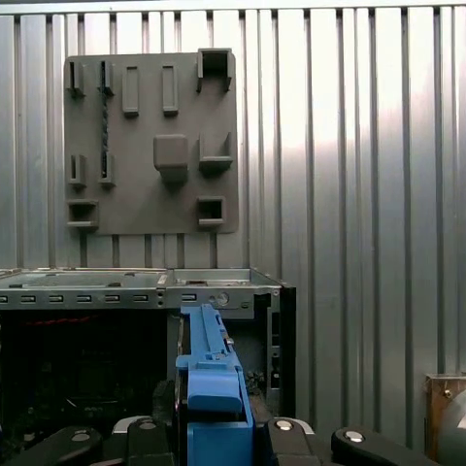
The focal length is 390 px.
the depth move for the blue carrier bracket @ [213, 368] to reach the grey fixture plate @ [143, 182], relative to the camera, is farther
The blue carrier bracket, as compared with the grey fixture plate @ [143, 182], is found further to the right in the image.
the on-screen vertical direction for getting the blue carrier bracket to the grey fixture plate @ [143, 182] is up
